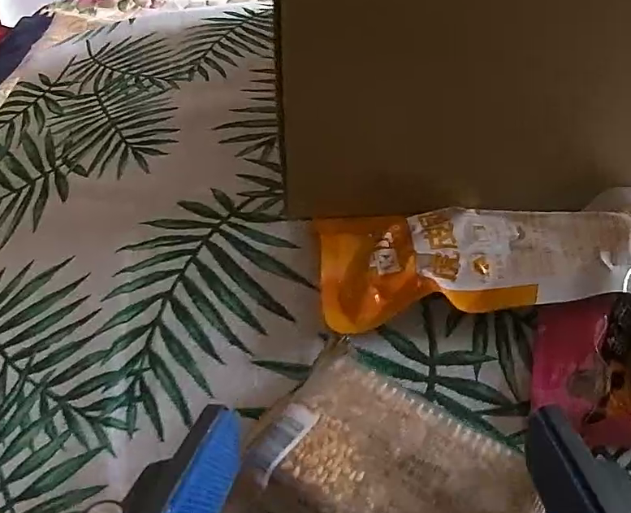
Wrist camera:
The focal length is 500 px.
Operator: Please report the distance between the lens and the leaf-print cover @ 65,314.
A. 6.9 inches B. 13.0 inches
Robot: A
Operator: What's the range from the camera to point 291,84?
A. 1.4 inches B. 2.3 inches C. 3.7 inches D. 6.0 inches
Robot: D
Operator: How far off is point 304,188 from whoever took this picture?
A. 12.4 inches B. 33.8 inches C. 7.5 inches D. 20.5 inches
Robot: C
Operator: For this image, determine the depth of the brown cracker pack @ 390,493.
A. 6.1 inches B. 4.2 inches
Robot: B
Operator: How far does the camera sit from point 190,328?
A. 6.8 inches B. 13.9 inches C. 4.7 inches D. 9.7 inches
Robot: A
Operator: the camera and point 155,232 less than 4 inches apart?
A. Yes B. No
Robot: B
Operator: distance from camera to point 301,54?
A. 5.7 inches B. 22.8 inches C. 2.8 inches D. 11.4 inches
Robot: A
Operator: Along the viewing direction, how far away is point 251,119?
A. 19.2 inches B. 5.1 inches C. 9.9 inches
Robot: C
